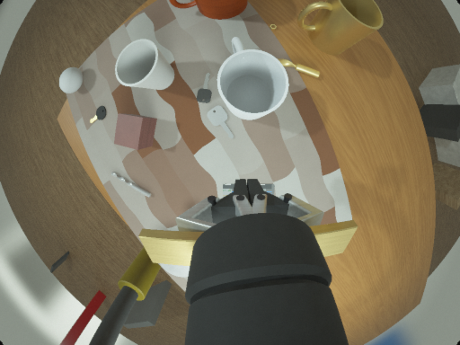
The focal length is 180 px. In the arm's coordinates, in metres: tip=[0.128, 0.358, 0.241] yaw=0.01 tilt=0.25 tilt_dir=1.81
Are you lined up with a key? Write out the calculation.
Key: pixel (219, 119)
Going straight down, the gripper lands at: (242, 155)
Offset right in the image: about -0.034 m
Offset up in the image: about 0.057 m
Image right, in the arm's axes = (cos(yaw), sin(yaw)) = (cos(0.01), sin(0.01)) = (1.000, 0.010)
Image up, in the arm's axes = (-sin(yaw), cos(yaw)) = (-0.010, 1.000)
Move = offset right * image right + offset up * image up = -0.034 * (1.000, 0.010) + 0.057 * (-0.010, 1.000) = (-0.035, 0.057) m
Target = tip + move = (0.128, 0.358) + (-0.035, 0.057) = (0.093, 0.415) m
Distance to move = sqrt((-0.035)^2 + 0.057^2) = 0.067 m
Lined up (within 0.02 m)? 0.067 >= 0.02, so no
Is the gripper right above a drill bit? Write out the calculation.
Drill bit: pixel (300, 67)
Going straight down, the gripper lands at: (242, 155)
Offset right in the image: about 0.092 m
Offset up in the image: about 0.140 m
Image right, in the arm's axes = (cos(yaw), sin(yaw)) = (cos(0.01), sin(0.01)) = (1.000, 0.010)
Image up, in the arm's axes = (-sin(yaw), cos(yaw)) = (-0.010, 1.000)
Move = offset right * image right + offset up * image up = 0.092 * (1.000, 0.010) + 0.140 * (-0.010, 1.000) = (0.091, 0.141) m
Target = tip + move = (0.128, 0.358) + (0.091, 0.141) = (0.219, 0.499) m
Distance to move = sqrt(0.091^2 + 0.141^2) = 0.168 m
Lined up (within 0.02 m)? 0.168 >= 0.02, so no
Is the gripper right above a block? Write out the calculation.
Block: pixel (135, 131)
Going straight down, the gripper lands at: (242, 155)
Offset right in the image: about -0.155 m
Offset up in the image: about 0.047 m
Image right, in the arm's axes = (cos(yaw), sin(yaw)) = (cos(0.01), sin(0.01)) = (1.000, 0.010)
Image up, in the arm's axes = (-sin(yaw), cos(yaw)) = (-0.010, 1.000)
Move = offset right * image right + offset up * image up = -0.155 * (1.000, 0.010) + 0.047 * (-0.010, 1.000) = (-0.155, 0.045) m
Target = tip + move = (0.128, 0.358) + (-0.155, 0.045) = (-0.027, 0.403) m
Distance to move = sqrt((-0.155)^2 + 0.045^2) = 0.161 m
Lined up (within 0.02 m)? 0.161 >= 0.02, so no
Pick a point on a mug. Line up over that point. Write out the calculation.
Mug: pixel (252, 82)
Going straight down, the gripper lands at: (242, 155)
Offset right in the image: about 0.016 m
Offset up in the image: about 0.114 m
Image right, in the arm's axes = (cos(yaw), sin(yaw)) = (cos(0.01), sin(0.01)) = (1.000, 0.010)
Image up, in the arm's axes = (-sin(yaw), cos(yaw)) = (-0.010, 1.000)
Move = offset right * image right + offset up * image up = 0.016 * (1.000, 0.010) + 0.114 * (-0.010, 1.000) = (0.015, 0.114) m
Target = tip + move = (0.128, 0.358) + (0.015, 0.114) = (0.143, 0.472) m
Distance to move = sqrt(0.015^2 + 0.114^2) = 0.115 m
Lined up already (within 0.02 m)? 0.115 >= 0.02, so no
